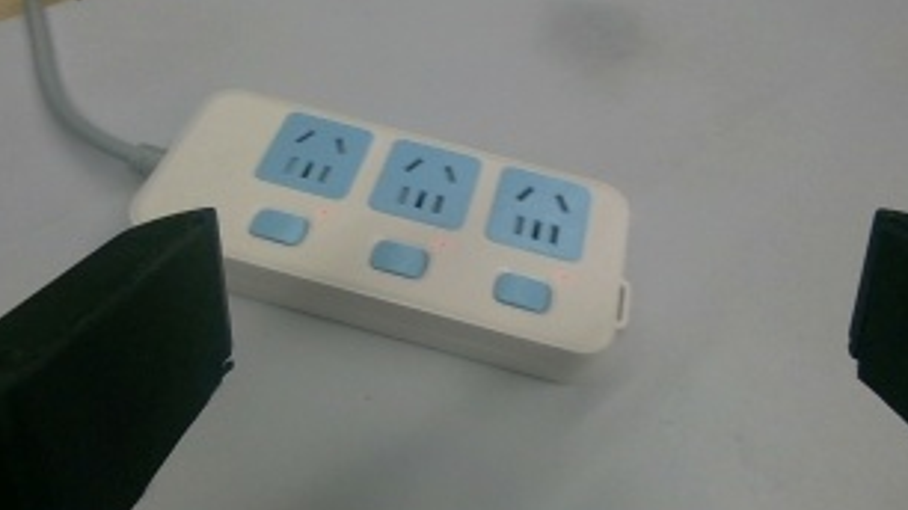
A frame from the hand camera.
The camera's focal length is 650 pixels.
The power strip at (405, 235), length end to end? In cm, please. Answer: About 16.7 cm.
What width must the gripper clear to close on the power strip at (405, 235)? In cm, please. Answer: Looks like 7.3 cm.
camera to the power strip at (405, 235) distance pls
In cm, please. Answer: It's 21.9 cm away.
